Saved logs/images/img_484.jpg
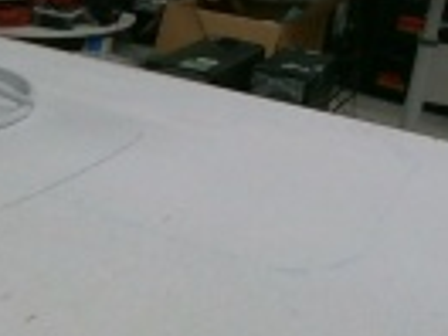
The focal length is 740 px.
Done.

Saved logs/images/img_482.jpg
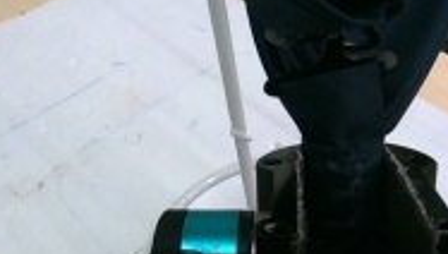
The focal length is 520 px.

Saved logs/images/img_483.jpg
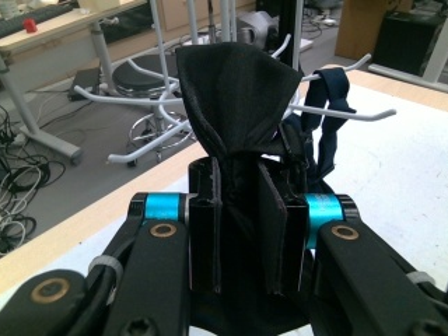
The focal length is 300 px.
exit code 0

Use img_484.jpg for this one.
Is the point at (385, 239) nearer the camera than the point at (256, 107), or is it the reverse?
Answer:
the point at (385, 239)
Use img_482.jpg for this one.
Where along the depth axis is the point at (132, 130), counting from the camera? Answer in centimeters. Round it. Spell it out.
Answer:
thirty-five centimetres
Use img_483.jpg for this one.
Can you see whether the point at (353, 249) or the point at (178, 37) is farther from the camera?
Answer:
the point at (178, 37)
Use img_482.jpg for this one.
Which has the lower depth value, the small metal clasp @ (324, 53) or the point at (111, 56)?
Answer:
the small metal clasp @ (324, 53)
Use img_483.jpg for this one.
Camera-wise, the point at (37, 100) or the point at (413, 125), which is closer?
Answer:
the point at (413, 125)
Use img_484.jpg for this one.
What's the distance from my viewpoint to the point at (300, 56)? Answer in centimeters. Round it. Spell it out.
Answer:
two hundred one centimetres
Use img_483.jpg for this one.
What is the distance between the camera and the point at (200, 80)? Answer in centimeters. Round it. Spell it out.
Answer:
nine centimetres
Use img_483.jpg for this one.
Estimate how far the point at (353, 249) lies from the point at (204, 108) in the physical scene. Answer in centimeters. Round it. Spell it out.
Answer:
five centimetres
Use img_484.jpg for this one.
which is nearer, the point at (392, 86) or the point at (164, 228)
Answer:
the point at (164, 228)
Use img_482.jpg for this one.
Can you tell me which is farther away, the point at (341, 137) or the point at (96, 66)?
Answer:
the point at (96, 66)
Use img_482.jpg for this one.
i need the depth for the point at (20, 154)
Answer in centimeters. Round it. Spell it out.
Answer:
thirty-five centimetres
